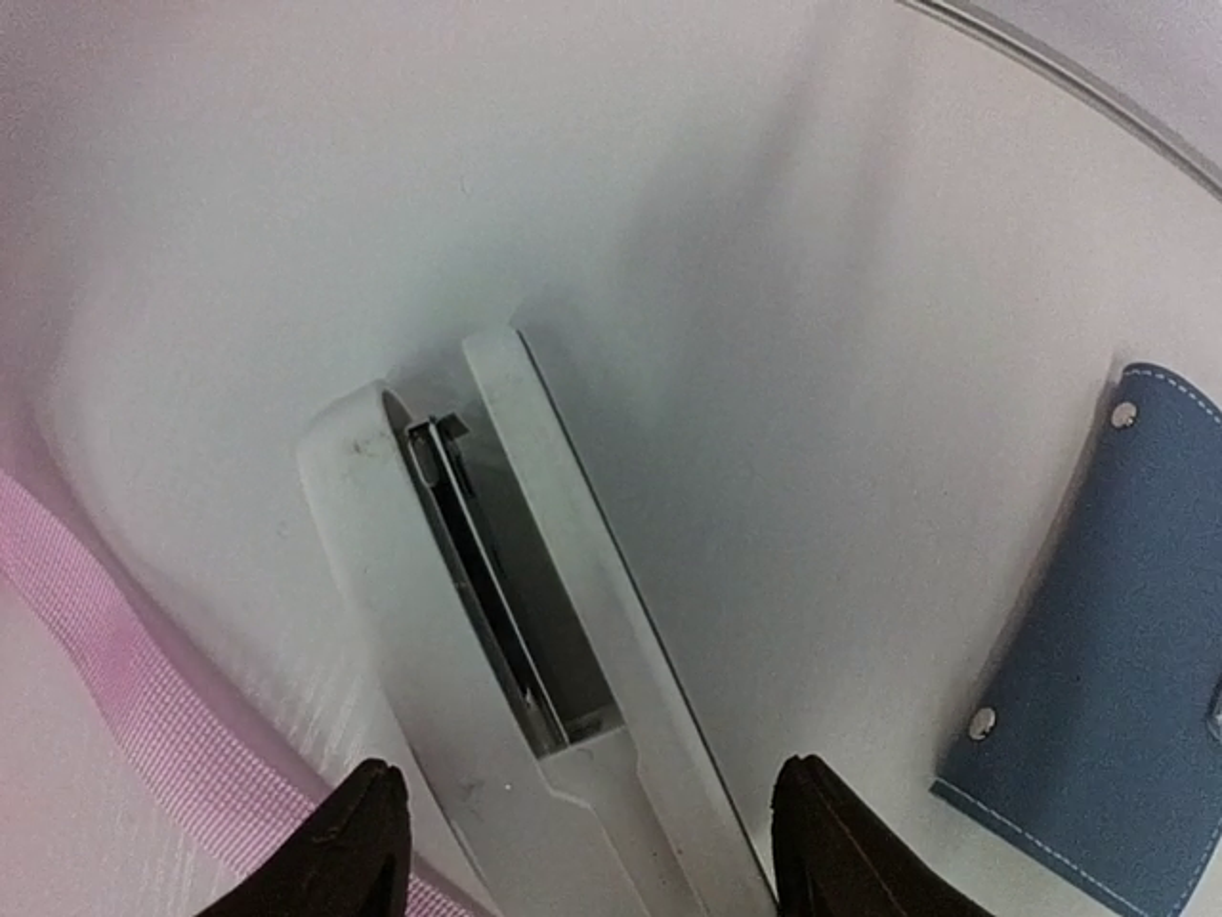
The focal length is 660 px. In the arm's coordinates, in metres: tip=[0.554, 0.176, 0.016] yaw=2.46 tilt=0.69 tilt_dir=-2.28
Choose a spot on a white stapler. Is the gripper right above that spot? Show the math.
White stapler: at (524, 650)
Going straight down, the gripper lands at: (607, 766)
Error right in the picture ~ -0.014 m
Error up in the picture ~ 0.022 m
Picture right, in the arm's axes = (cos(yaw), sin(yaw)) = (cos(2.46), sin(2.46)) = (-0.777, 0.630)
Picture up, in the arm's axes = (-sin(yaw), cos(yaw)) = (-0.630, -0.777)
Move = error right * picture right + error up * picture up = -0.014 * (-0.777, 0.630) + 0.022 * (-0.630, -0.777) = (-0.003, -0.026) m
Target = tip + move = (0.554, 0.176) + (-0.003, -0.026) = (0.551, 0.150) m
Distance to move = sqrt((-0.003)**2 + (-0.026)**2) = 0.026 m
Lined up (within 0.02 m)? 0.026 >= 0.02, so no
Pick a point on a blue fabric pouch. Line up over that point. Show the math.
Blue fabric pouch: at (1117, 631)
Going straight down, the gripper lands at: (607, 766)
Error right in the picture ~ 0.099 m
Error up in the picture ~ 0.018 m
Picture right, in the arm's axes = (cos(yaw), sin(yaw)) = (cos(2.46), sin(2.46)) = (-0.777, 0.630)
Picture up, in the arm's axes = (-sin(yaw), cos(yaw)) = (-0.630, -0.777)
Move = error right * picture right + error up * picture up = 0.099 * (-0.777, 0.630) + 0.018 * (-0.630, -0.777) = (-0.088, 0.048) m
Target = tip + move = (0.554, 0.176) + (-0.088, 0.048) = (0.466, 0.224) m
Distance to move = sqrt((-0.088)**2 + 0.048**2) = 0.100 m
Lined up already (within 0.02 m)? 0.100 >= 0.02, so no
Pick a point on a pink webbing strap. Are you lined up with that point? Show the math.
Pink webbing strap: at (134, 650)
Going straight down, the gripper lands at: (607, 766)
Error right in the picture ~ -0.099 m
Error up in the picture ~ 0.015 m
Picture right, in the arm's axes = (cos(yaw), sin(yaw)) = (cos(2.46), sin(2.46)) = (-0.777, 0.630)
Picture up, in the arm's axes = (-sin(yaw), cos(yaw)) = (-0.630, -0.777)
Move = error right * picture right + error up * picture up = -0.099 * (-0.777, 0.630) + 0.015 * (-0.630, -0.777) = (0.067, -0.074) m
Target = tip + move = (0.554, 0.176) + (0.067, -0.074) = (0.621, 0.102) m
Distance to move = sqrt(0.067**2 + (-0.074)**2) = 0.100 m
Lined up (within 0.02 m)? 0.100 >= 0.02, so no
